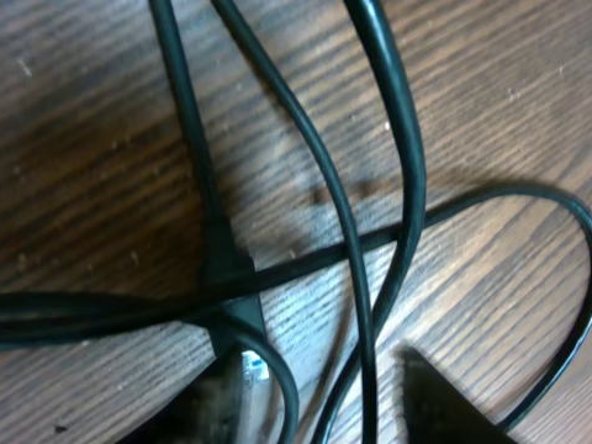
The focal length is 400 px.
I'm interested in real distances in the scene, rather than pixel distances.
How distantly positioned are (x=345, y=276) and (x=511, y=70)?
0.252 ft

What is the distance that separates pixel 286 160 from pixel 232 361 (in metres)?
0.048

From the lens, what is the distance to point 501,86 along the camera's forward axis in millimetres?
112

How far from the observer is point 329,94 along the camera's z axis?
0.098m

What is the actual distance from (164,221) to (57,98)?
0.106 feet

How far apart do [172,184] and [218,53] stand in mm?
31

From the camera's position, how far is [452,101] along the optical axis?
10.8 centimetres

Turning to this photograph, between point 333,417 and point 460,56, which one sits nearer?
point 460,56

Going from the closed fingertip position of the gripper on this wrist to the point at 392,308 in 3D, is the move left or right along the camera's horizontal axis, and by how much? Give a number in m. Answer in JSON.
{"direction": "right", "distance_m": 0.024}

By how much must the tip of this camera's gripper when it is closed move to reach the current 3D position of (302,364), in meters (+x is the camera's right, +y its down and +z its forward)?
(-0.005, 0.010, 0.028)

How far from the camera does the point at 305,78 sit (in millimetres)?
95

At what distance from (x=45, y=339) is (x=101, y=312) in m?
0.013

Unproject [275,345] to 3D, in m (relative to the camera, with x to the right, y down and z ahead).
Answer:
(-0.006, 0.036, 0.118)

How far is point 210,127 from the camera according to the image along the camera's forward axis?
9.2 centimetres

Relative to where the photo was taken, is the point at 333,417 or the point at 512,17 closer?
the point at 512,17

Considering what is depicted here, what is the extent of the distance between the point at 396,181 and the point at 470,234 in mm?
36

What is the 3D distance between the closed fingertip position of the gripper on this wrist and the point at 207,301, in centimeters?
3.2

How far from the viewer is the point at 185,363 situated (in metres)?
0.110

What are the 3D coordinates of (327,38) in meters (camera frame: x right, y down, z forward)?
(0.007, -0.043, 0.093)

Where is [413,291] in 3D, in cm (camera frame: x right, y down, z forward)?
(3.8, 2.3, 12.8)

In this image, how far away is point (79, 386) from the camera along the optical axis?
0.103 meters

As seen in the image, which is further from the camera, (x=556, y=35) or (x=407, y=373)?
(x=556, y=35)

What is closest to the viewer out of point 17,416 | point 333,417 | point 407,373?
point 407,373

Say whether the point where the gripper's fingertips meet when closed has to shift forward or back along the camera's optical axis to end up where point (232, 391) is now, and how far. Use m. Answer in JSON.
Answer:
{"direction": "back", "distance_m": 0.018}

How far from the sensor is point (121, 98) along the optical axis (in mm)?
85

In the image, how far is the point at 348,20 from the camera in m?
0.093

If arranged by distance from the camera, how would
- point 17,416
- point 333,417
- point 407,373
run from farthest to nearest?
point 333,417, point 17,416, point 407,373
